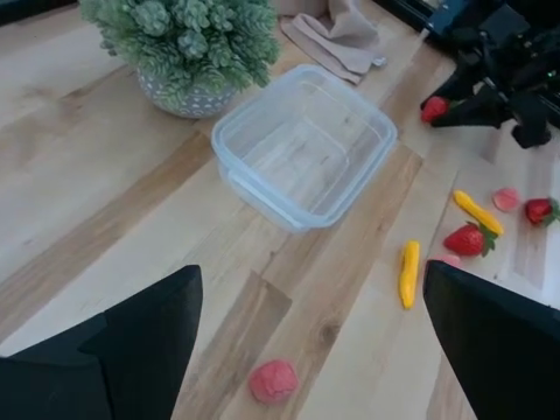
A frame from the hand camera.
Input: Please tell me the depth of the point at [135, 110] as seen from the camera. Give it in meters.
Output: 0.345m
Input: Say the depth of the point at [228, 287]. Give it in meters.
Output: 0.286m
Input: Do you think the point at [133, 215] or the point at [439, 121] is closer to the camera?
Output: the point at [133, 215]
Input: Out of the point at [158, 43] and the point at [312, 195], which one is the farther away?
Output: the point at [312, 195]
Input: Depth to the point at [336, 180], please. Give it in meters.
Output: 0.385m
